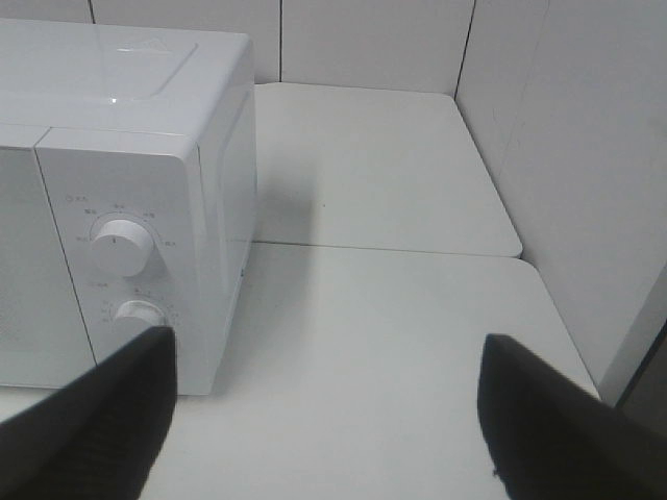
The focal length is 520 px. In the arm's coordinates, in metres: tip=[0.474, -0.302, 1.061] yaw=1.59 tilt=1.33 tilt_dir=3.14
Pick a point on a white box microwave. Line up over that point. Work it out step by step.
White box microwave: at (128, 177)
Spot straight below the gripper: below the image
Gap right in the image ~ -0.116 m
Gap up in the image ~ 0.207 m
Image right, in the arm's axes = (cos(yaw), sin(yaw)) = (cos(1.59), sin(1.59)) = (-0.019, 1.000)
Image up, in the arm's axes = (-sin(yaw), cos(yaw)) = (-1.000, -0.019)
Move = gap right * image right + gap up * image up = -0.116 * (-0.019, 1.000) + 0.207 * (-1.000, -0.019) = (-0.205, -0.120) m
Goal = tip + move = (0.474, -0.302) + (-0.205, -0.120) = (0.269, -0.422) m
Distance to move = sqrt((-0.205)**2 + (-0.120)**2) = 0.238 m
Lined up already (within 0.02 m)? 0.238 >= 0.02, so no
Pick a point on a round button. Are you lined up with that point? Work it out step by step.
Round button: at (123, 245)
Spot straight below the gripper: below the image
Gap right in the image ~ -0.120 m
Gap up in the image ~ 0.192 m
Image right, in the arm's axes = (cos(yaw), sin(yaw)) = (cos(1.59), sin(1.59)) = (-0.019, 1.000)
Image up, in the arm's axes = (-sin(yaw), cos(yaw)) = (-1.000, -0.019)
Move = gap right * image right + gap up * image up = -0.120 * (-0.019, 1.000) + 0.192 * (-1.000, -0.019) = (-0.190, -0.124) m
Goal = tip + move = (0.474, -0.302) + (-0.190, -0.124) = (0.284, -0.426) m
Distance to move = sqrt((-0.190)**2 + (-0.124)**2) = 0.227 m
Lined up (within 0.02 m)? 0.227 >= 0.02, so no
